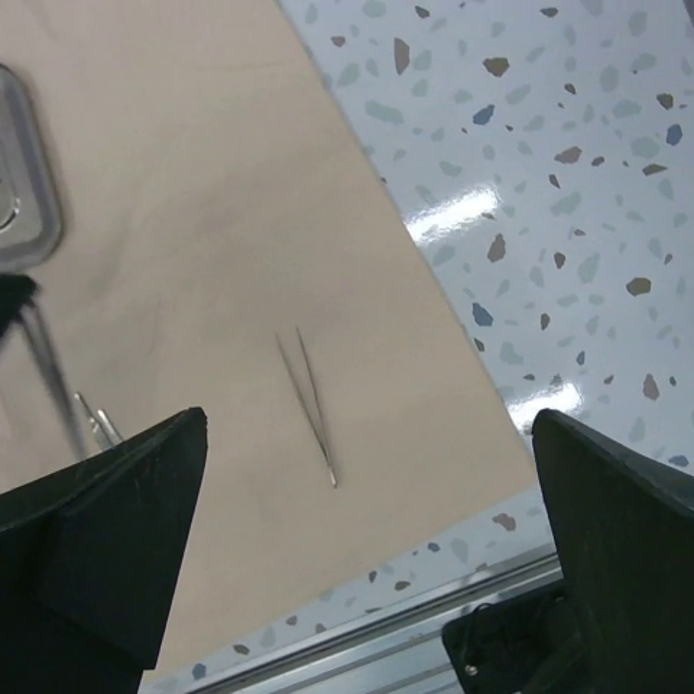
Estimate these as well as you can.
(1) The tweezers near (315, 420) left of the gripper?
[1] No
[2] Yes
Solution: 2
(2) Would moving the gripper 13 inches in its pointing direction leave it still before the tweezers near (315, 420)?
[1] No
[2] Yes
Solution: 1
